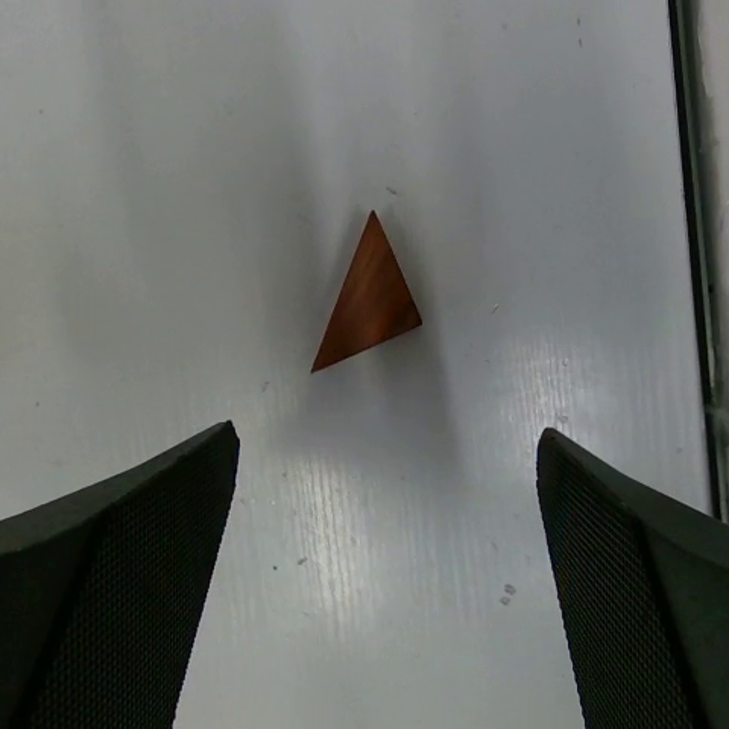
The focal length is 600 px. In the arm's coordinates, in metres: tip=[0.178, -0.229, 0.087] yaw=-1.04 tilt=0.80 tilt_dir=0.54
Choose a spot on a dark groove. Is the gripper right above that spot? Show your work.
Dark groove: pixel (697, 258)
Going straight down, the gripper lands at: (397, 397)
Error right in the picture ≈ 0.116 m
Error up in the picture ≈ 0.054 m
Picture right, in the arm's axes = (cos(yaw), sin(yaw)) = (cos(-1.04), sin(-1.04)) = (0.506, -0.862)
Picture up, in the arm's axes = (-sin(yaw), cos(yaw)) = (0.862, 0.506)
Move = error right * picture right + error up * picture up = 0.116 * (0.506, -0.862) + 0.054 * (0.862, 0.506) = (0.105, -0.073) m
Target = tip + move = (0.178, -0.229) + (0.105, -0.073) = (0.283, -0.302) m
Distance to move = sqrt(0.105^2 + (-0.073)^2) = 0.128 m
Lined up (within 0.02 m)? 0.128 >= 0.02, so no
